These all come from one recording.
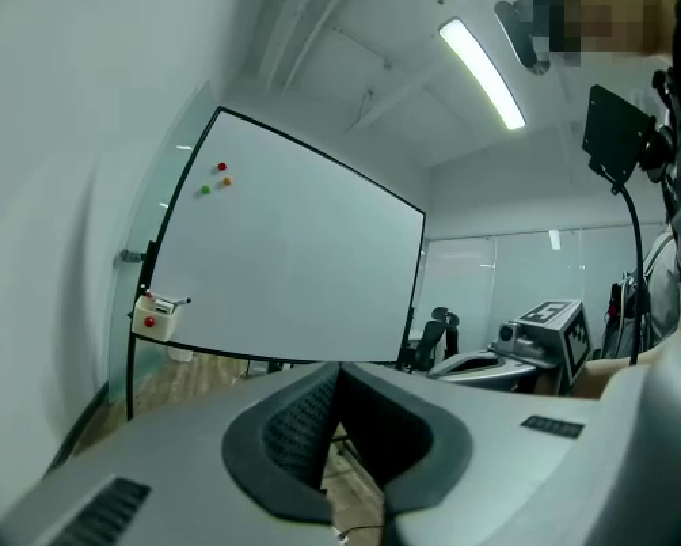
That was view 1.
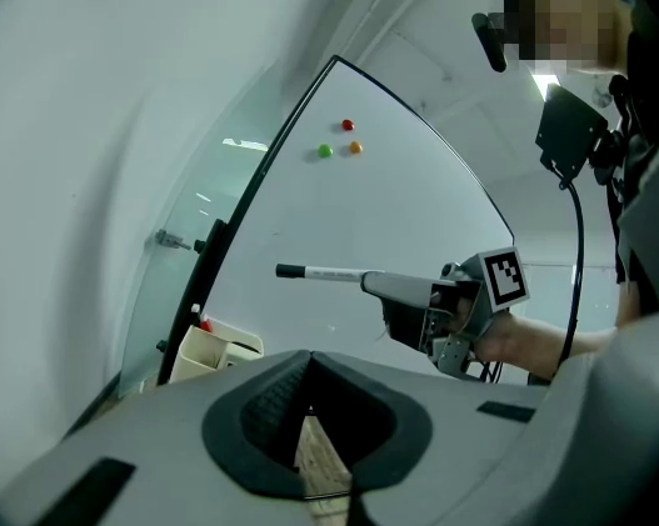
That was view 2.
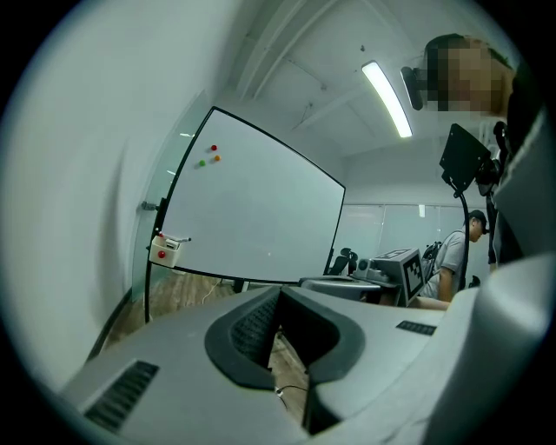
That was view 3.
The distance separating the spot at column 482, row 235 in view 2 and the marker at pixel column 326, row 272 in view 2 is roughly seventy-two centimetres.
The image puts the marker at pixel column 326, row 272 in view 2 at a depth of twenty-four centimetres.
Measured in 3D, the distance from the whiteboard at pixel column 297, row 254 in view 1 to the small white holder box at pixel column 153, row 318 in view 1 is fifty-three centimetres.
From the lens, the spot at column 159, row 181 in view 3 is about one hundred two centimetres away.
